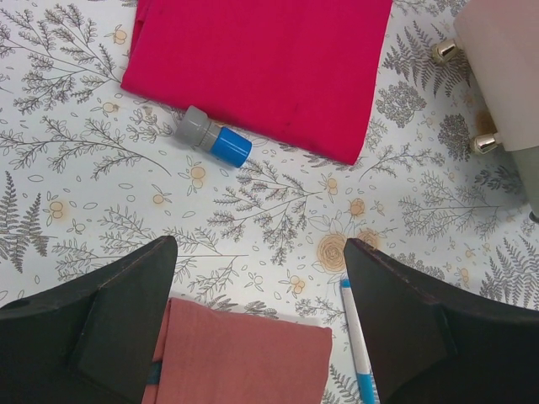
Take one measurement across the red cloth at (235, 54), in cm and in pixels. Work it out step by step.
True size ≈ 24.8 cm
Opposite edges: (133, 34), (374, 82)
Apparent size = √((374 - 133)² + (82 - 34)²) = 246 px
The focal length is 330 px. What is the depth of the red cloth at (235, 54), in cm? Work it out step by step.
Depth = focal length × true size / apparent size = 330 × 24.8 / 246 = 33.3 cm
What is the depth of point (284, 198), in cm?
32.6
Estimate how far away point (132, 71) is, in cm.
27.7
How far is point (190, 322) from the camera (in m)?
0.26
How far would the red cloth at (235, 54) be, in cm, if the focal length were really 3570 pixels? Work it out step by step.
Depth = focal length × true size / apparent size = 3570 × 24.8 / 246 = 359.9 cm
